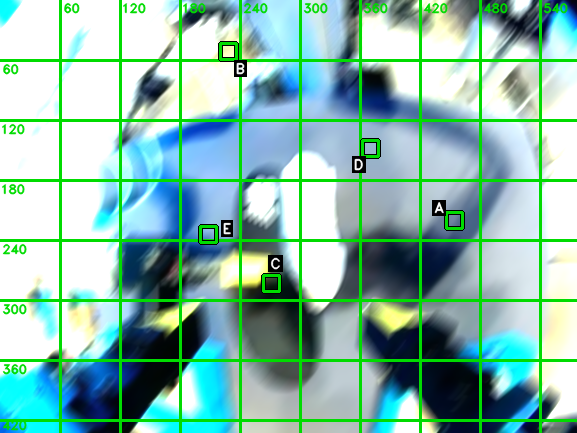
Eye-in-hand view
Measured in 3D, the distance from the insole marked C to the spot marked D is 391 mm.
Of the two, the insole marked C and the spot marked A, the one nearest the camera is the insole marked C.
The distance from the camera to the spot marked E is 531 mm.
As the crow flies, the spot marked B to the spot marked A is 2278 mm.
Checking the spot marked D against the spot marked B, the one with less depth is the spot marked D.
